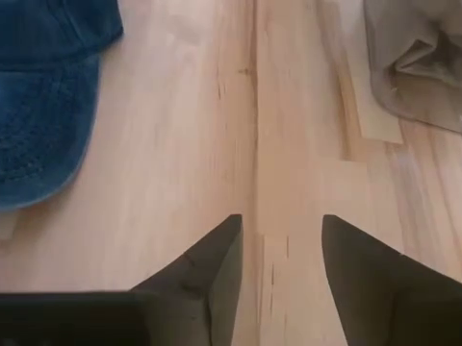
Question: Moving your eyes upward from the bottom of the picture, which do you hit first: the blue hat or the stitched brim?
1) the stitched brim
2) the blue hat
Answer: 1

Question: Does a rightward nudge carry the blue hat toward the centre or away from the centre of the image?
1) away from the centre
2) toward the centre
Answer: 2

Question: In the camera image, if the gripper moves a little to the left, is it moving toward or away from the stitched brim?
1) toward
2) away from
Answer: 1

Question: To drag a selection box from the center of the stitched brim to the center of the blue hat in top-origin pixel coordinates, would the y displacement be negative or positive?
1) negative
2) positive
Answer: 1

